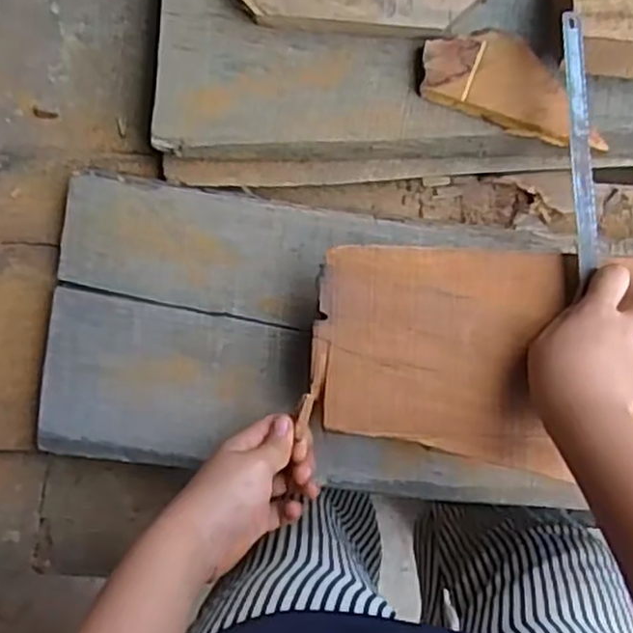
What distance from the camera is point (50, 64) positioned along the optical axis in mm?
643

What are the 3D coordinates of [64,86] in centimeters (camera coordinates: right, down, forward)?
(-21.6, -19.7, 64.6)

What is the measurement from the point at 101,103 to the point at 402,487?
1.349ft

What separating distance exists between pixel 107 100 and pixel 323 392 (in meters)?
0.321

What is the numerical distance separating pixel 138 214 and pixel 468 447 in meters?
0.311

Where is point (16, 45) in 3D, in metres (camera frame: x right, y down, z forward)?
(-0.255, -0.230, 0.642)

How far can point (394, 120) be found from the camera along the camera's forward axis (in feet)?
1.938

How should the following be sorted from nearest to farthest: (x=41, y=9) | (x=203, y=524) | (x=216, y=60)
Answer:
(x=203, y=524) < (x=216, y=60) < (x=41, y=9)

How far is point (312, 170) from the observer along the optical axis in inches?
24.25

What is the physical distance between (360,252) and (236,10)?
0.726 feet

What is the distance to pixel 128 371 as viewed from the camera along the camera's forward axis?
1.956 ft

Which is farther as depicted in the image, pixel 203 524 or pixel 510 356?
pixel 510 356

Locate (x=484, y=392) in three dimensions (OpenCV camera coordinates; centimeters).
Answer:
(12.2, 5.5, 54.1)

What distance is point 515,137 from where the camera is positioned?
1.970 feet

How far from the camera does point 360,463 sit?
599 mm

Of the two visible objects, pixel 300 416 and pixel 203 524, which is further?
pixel 300 416

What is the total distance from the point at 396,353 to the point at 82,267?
257 mm

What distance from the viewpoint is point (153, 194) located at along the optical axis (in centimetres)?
59.5

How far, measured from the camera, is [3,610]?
130.3 cm

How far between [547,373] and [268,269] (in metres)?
0.233

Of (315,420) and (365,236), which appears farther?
(365,236)

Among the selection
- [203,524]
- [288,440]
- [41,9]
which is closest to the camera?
[203,524]

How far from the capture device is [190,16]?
58.9 cm
